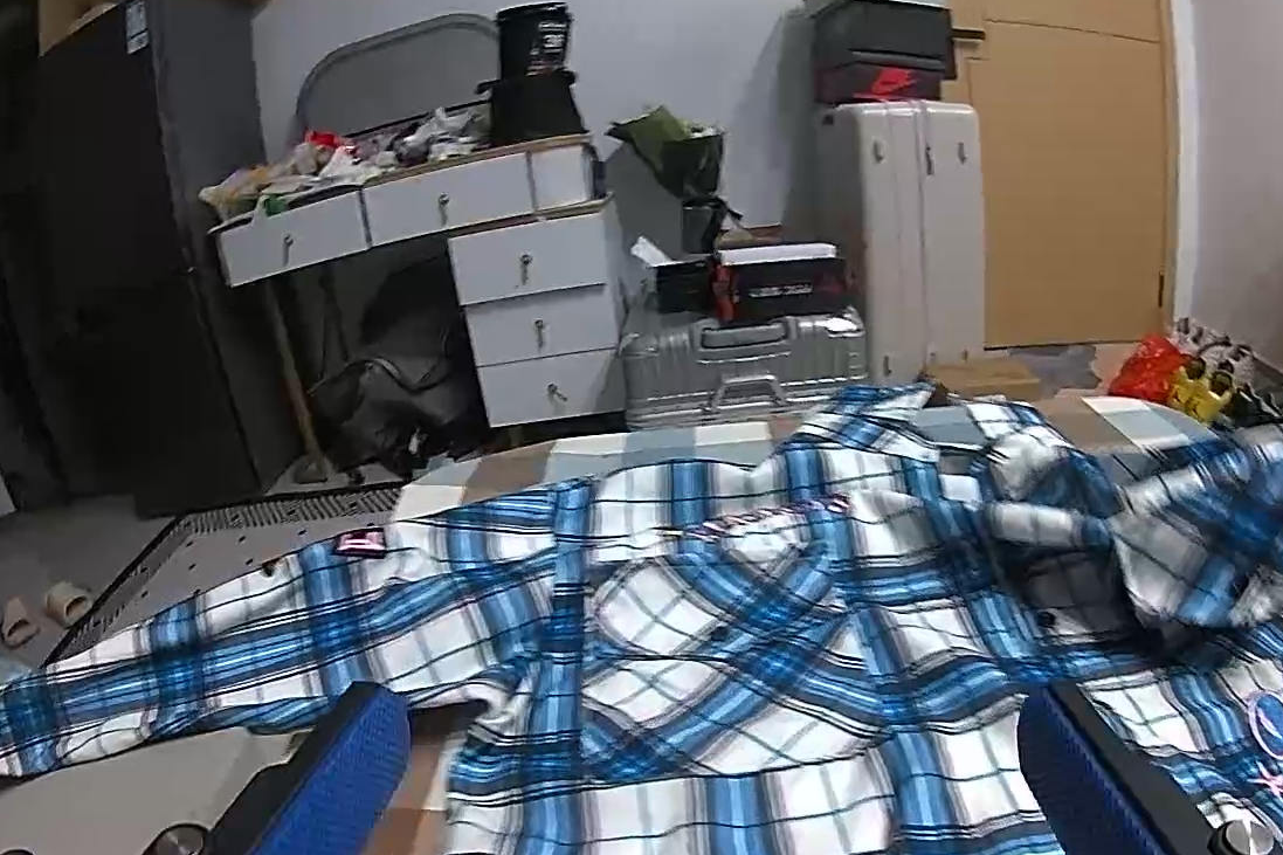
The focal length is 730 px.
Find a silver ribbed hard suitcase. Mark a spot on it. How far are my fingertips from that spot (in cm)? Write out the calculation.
Where the fingertips would meet: at (713, 677), depth ≈ 13.1 cm
Silver ribbed hard suitcase: at (688, 370), depth ≈ 132.5 cm
Forward = object depth − fingertip depth = 132.5 − 13.1 = 119.4 cm
Right of the fingertips ≈ -4.9 cm
Down from the fingertips ≈ -25.3 cm
Total distance = √(forward² + right² + down²) = √(119.4² + (-4.9)² + (-25.3)²) = 122.1 cm
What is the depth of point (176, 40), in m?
1.115
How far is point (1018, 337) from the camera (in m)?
2.059
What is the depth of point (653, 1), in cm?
156.6
